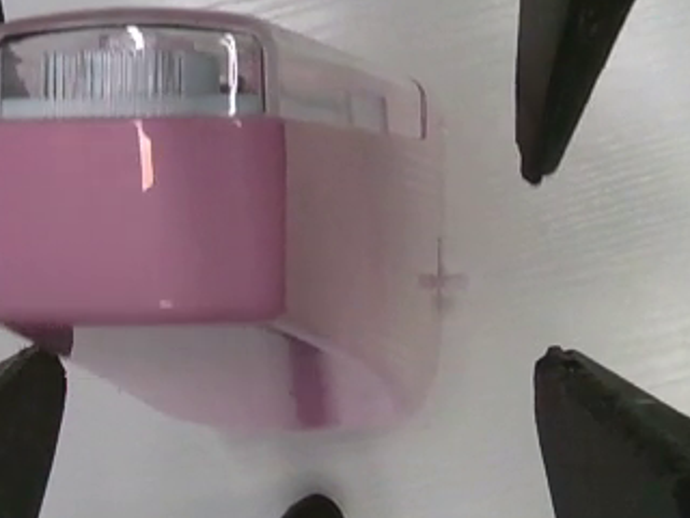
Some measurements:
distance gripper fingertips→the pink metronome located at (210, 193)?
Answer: 2.2 in
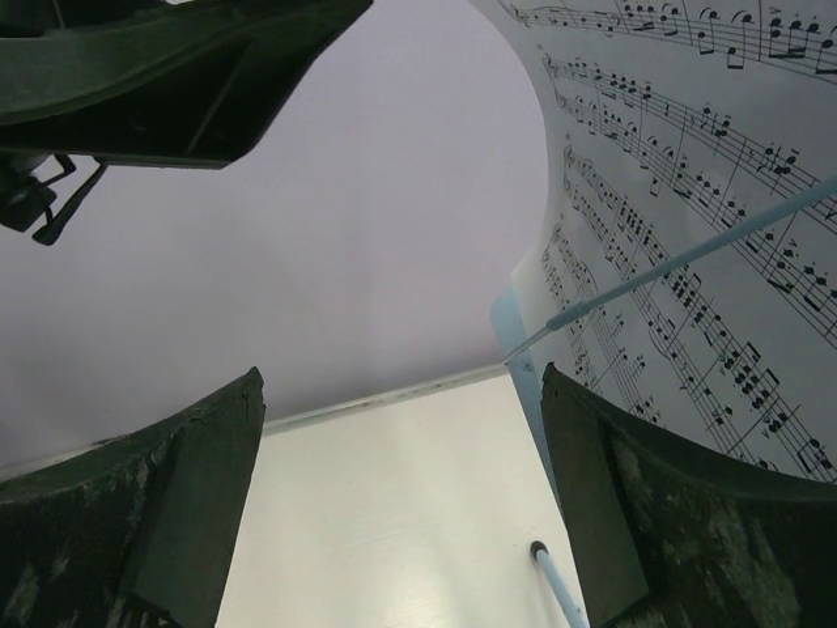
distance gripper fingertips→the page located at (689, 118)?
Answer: 4.5 in
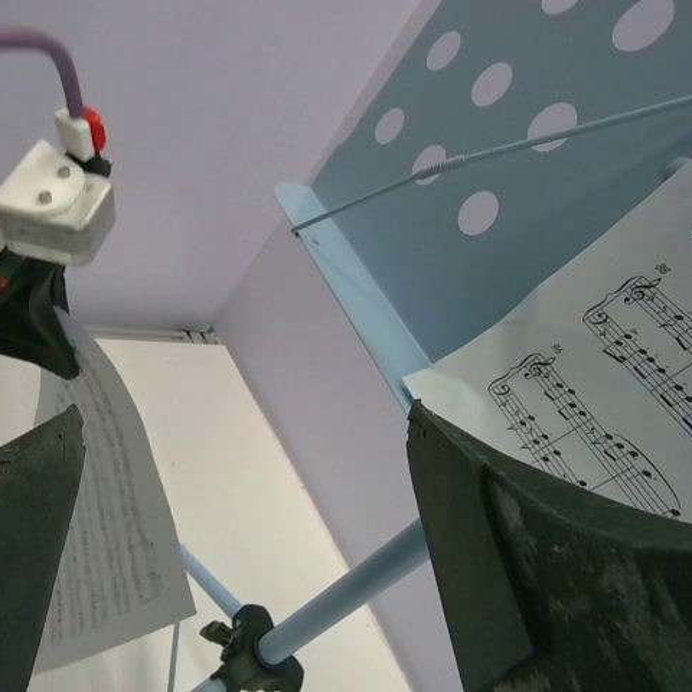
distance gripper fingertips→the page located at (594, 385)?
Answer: 4.8 in
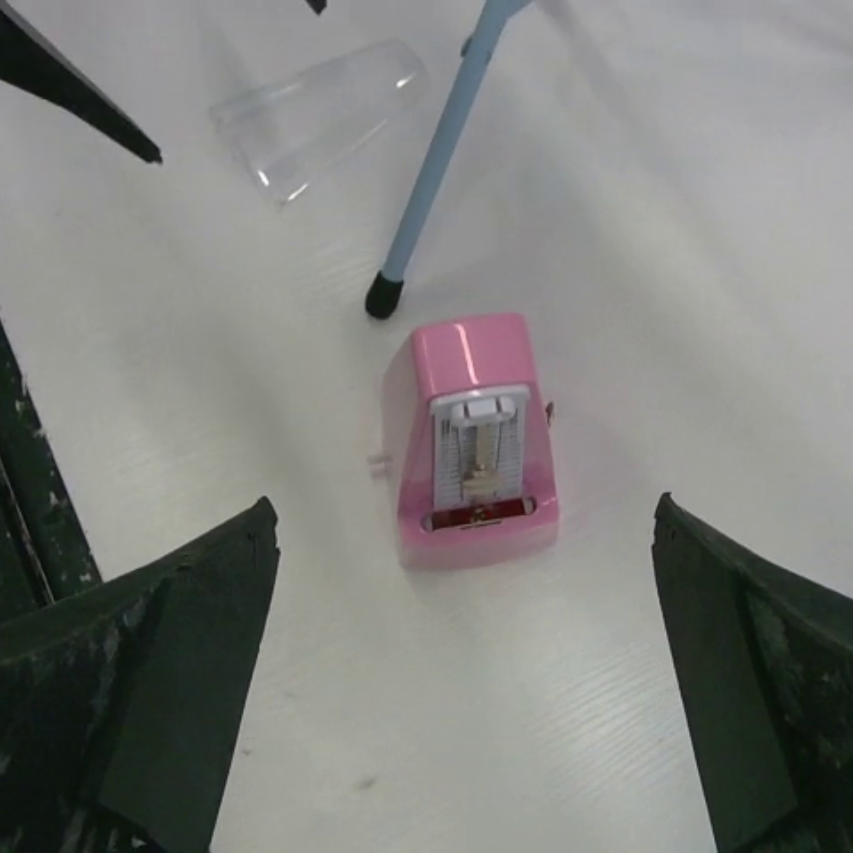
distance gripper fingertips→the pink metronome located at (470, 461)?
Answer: 4.5 in
